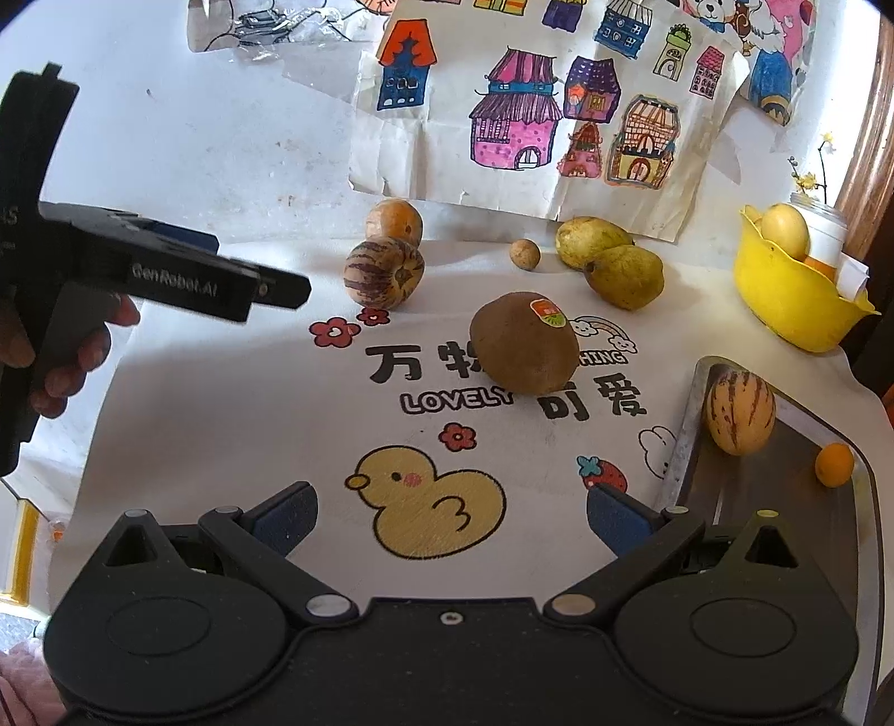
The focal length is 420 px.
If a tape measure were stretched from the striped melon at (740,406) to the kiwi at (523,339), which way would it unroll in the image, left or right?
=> left
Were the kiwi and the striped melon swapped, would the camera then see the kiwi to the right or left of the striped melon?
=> right
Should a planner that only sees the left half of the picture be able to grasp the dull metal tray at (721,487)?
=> no
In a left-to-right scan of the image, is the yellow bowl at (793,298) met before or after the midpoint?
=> after
